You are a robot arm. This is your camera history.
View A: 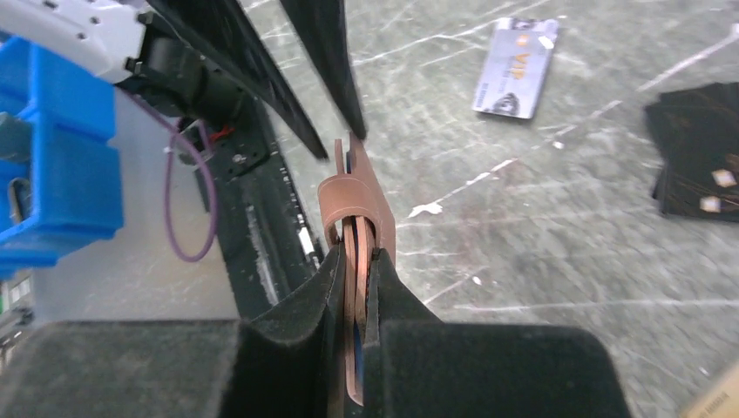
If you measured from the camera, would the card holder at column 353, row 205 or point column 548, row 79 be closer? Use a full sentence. Of point column 548, row 79 and the card holder at column 353, row 205, the one nearer the lens is the card holder at column 353, row 205.
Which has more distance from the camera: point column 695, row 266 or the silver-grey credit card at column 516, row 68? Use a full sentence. Of the pair the silver-grey credit card at column 516, row 68 and point column 695, row 266, the one farther out is the silver-grey credit card at column 516, row 68.
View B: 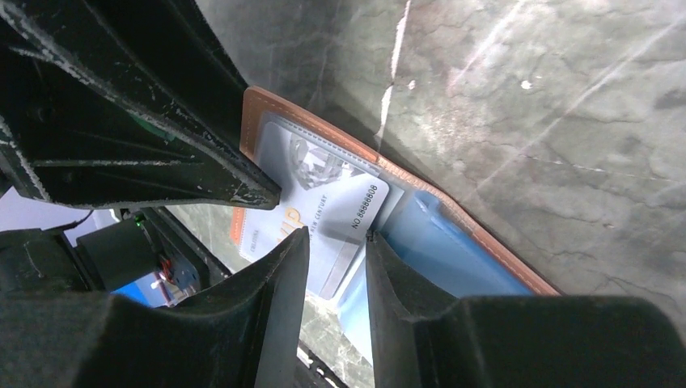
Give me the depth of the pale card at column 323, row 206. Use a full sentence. The distance from the camera to the pale card at column 323, row 206 is 15.0 cm.
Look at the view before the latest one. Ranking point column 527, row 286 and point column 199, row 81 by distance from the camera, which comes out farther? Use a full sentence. Of point column 527, row 286 and point column 199, row 81, the more remote from the camera is point column 199, row 81.
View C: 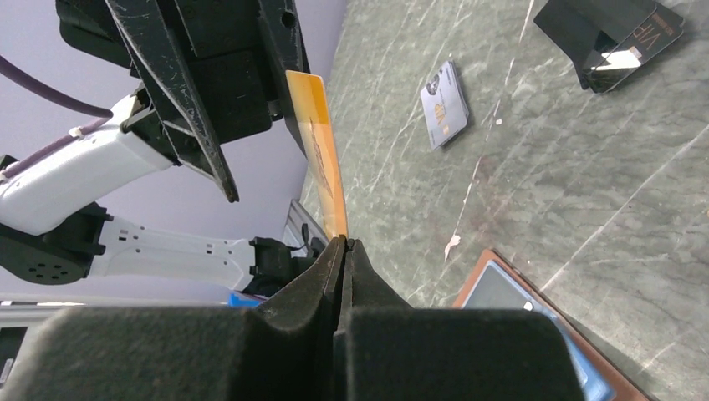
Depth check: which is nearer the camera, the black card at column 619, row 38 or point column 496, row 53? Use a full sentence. Looking at the black card at column 619, row 38 and point column 496, row 53, the camera sits closer to the black card at column 619, row 38.
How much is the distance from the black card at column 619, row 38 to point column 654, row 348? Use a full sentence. The direct distance between the black card at column 619, row 38 and point column 654, row 348 works out to 20.6 cm.
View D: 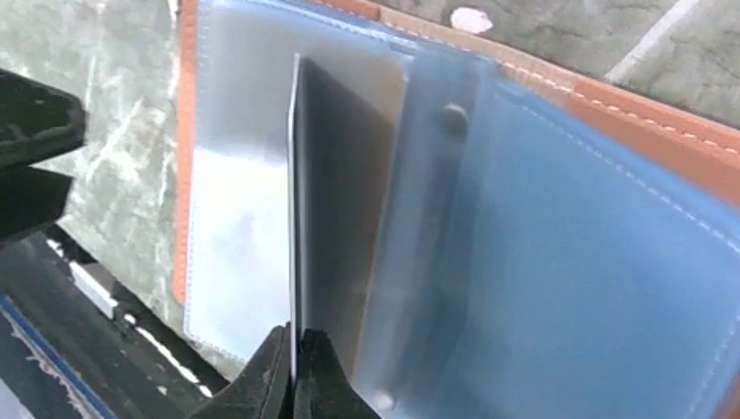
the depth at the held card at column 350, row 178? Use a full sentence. From where the picture was taken, the held card at column 350, row 178 is about 14.9 cm away.
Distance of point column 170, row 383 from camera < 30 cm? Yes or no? yes
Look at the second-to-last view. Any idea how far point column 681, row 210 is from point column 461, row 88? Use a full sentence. A straight line from point column 681, row 210 to point column 461, row 88 would be 24.2 cm long.
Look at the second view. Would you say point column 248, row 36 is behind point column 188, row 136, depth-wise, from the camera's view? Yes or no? yes
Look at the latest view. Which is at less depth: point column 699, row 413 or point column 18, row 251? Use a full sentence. Of point column 699, row 413 and point column 18, row 251, the one in front from the camera's view is point column 699, row 413.
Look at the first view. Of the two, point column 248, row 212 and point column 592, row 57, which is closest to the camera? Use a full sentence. Between point column 248, row 212 and point column 592, row 57, the one more in the foreground is point column 592, row 57.
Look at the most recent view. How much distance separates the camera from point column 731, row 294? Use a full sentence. Measured from the camera, point column 731, row 294 is 11.0 cm away.
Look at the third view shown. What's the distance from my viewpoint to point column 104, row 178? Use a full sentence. Point column 104, row 178 lies at roughly 33.9 cm from the camera.
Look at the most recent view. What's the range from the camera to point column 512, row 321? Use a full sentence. The z-distance from the camera to point column 512, row 321 is 13.7 cm.
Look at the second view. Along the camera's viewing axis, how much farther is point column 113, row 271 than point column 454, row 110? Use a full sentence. The camera's distance to point column 113, row 271 is greater than its distance to point column 454, row 110 by 21.4 cm.
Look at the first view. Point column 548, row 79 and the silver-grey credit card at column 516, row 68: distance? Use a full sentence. The real-world distance between point column 548, row 79 and the silver-grey credit card at column 516, row 68 is approximately 3.2 cm.
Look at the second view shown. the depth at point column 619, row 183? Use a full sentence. Relative to the camera, point column 619, row 183 sits at a depth of 9.0 cm.
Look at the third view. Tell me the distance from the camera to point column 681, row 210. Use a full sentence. Point column 681, row 210 lies at roughly 21.5 cm from the camera.
